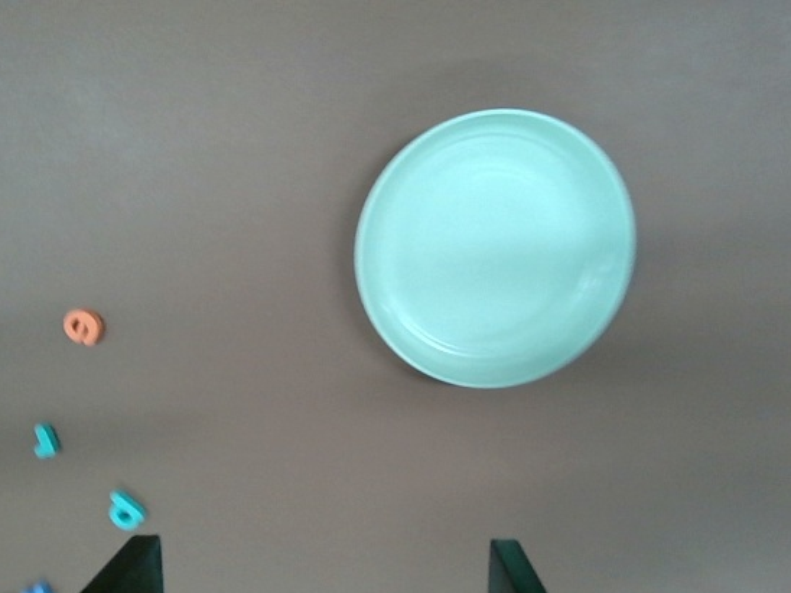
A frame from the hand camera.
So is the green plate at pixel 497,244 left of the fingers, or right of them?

I'd say right.

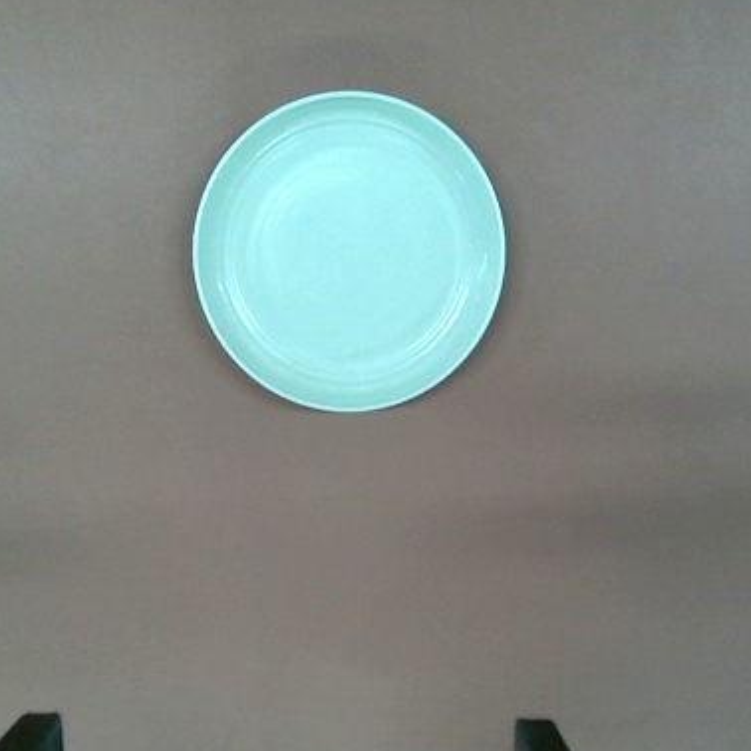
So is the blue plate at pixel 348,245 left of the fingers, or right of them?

I'd say right.

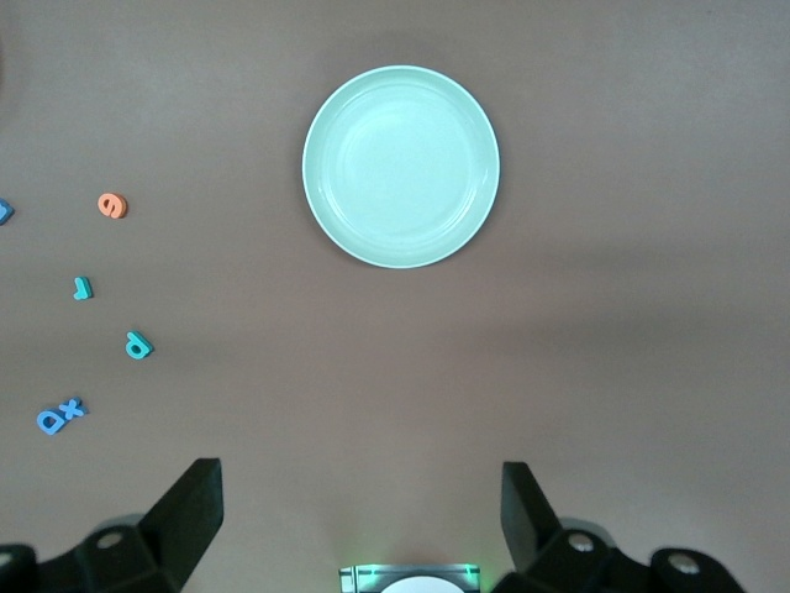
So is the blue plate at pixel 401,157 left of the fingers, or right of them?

I'd say right.

